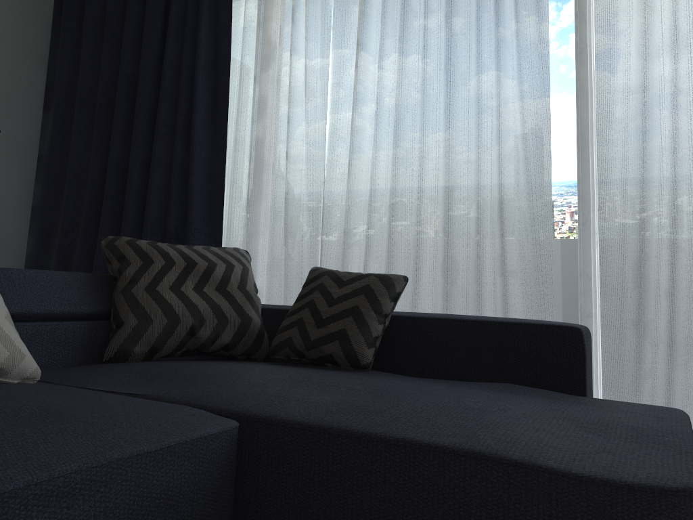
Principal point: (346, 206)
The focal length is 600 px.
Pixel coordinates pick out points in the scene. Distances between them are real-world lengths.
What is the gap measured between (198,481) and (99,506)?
0.23 meters

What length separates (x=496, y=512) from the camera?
1031 millimetres

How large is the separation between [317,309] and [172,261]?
0.56 m

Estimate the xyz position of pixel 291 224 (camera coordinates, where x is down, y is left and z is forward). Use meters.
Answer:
(0.09, 0.28, 3.07)

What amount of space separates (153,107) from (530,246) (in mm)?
2359

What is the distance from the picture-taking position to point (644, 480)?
0.96m

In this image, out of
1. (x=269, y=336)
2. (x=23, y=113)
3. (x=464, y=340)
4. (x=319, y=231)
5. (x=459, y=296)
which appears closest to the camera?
(x=464, y=340)

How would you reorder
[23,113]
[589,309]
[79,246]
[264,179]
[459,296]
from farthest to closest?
[23,113] → [79,246] → [264,179] → [459,296] → [589,309]

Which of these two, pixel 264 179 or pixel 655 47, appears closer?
pixel 655 47

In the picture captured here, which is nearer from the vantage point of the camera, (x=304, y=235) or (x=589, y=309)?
(x=589, y=309)

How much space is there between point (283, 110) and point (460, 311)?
1435 mm

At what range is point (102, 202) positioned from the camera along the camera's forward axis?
12.2ft

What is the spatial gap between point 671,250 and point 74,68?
370 centimetres

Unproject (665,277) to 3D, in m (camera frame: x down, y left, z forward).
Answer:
(0.26, -1.19, 2.24)

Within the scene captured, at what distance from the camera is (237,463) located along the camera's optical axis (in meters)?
1.29

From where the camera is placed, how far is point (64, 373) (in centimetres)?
171

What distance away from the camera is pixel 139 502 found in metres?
0.99

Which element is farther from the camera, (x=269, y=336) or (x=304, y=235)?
(x=304, y=235)

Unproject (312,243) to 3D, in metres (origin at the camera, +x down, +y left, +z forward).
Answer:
(0.19, 0.17, 3.02)

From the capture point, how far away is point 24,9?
3988 mm

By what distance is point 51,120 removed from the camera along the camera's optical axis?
3.99 metres

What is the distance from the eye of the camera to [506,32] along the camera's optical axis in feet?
8.90

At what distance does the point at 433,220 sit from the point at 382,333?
3.02ft
